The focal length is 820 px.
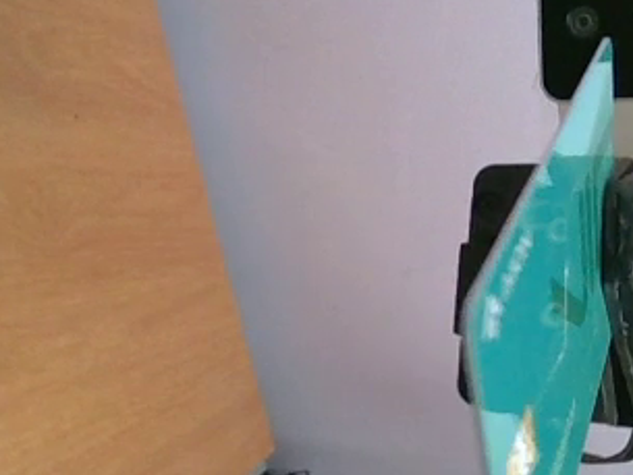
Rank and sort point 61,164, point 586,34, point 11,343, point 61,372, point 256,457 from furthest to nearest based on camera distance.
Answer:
1. point 256,457
2. point 61,164
3. point 61,372
4. point 11,343
5. point 586,34

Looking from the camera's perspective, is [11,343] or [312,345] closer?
[11,343]

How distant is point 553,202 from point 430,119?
63.2cm

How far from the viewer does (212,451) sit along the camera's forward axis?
626 mm

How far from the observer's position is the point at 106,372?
52.3 centimetres

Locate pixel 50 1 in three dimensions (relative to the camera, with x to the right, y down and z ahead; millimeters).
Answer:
(-173, -155, 587)

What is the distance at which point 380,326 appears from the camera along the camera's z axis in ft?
2.46

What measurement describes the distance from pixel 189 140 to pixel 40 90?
0.680 feet

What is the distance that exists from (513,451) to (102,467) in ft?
1.46

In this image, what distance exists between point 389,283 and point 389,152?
118mm

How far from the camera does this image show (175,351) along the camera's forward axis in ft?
2.02

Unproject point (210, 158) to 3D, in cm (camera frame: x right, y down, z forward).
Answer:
(-9.4, -7.0, 77.8)

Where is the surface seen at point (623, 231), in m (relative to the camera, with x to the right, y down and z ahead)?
(0.052, -0.001, 0.134)

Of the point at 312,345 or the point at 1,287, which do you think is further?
the point at 312,345

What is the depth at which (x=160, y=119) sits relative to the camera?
69.7 cm

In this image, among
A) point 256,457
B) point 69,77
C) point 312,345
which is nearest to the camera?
point 69,77

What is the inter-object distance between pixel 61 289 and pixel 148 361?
9.4cm

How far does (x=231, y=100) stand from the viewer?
77.3cm

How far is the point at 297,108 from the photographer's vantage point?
75.9 centimetres

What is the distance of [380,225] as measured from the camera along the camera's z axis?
74.4 centimetres

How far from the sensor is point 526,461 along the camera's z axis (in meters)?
0.09

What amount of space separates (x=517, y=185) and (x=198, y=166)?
0.56 metres

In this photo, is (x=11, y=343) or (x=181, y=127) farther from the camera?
(x=181, y=127)
